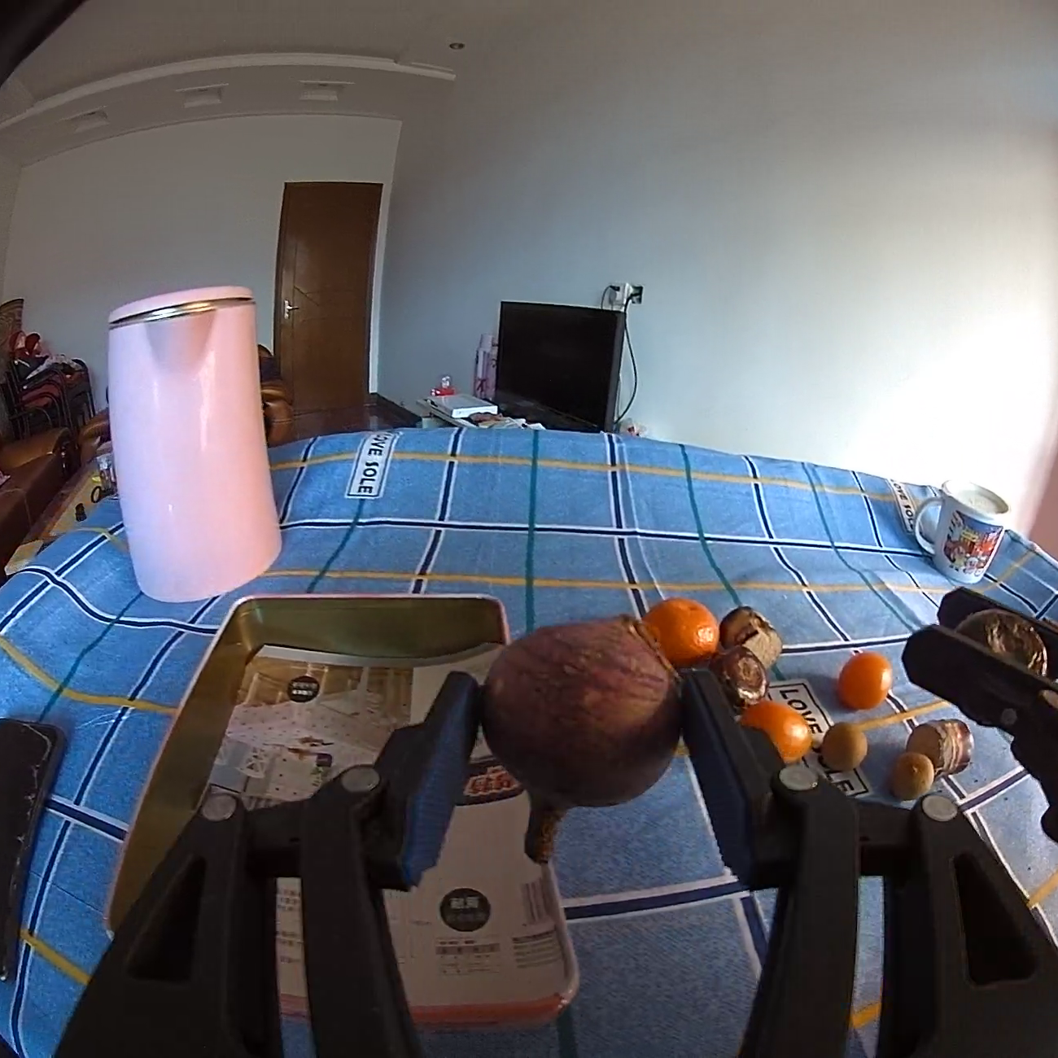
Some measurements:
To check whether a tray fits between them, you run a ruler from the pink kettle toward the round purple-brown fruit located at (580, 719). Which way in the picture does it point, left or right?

Right

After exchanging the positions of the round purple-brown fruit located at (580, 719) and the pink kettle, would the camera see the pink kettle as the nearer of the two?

Yes

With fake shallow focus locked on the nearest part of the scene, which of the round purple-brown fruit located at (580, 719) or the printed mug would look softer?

The printed mug

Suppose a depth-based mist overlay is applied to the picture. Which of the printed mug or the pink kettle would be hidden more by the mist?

The printed mug

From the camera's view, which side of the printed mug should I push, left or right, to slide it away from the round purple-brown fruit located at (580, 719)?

Left

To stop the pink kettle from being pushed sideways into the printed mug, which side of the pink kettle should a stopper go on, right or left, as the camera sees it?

Right

